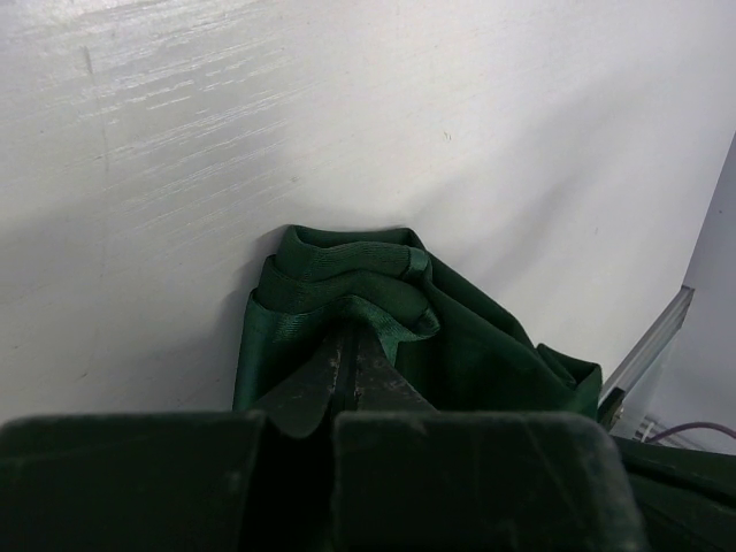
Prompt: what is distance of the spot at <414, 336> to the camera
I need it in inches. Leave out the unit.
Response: 5.7

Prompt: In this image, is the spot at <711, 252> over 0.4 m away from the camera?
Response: Yes

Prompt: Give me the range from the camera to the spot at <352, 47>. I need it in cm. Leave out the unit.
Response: 11.6

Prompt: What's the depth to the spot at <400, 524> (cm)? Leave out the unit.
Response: 2.9

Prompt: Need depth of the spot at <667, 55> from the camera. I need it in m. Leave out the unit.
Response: 0.255

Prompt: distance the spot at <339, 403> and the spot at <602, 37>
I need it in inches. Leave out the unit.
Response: 8.1

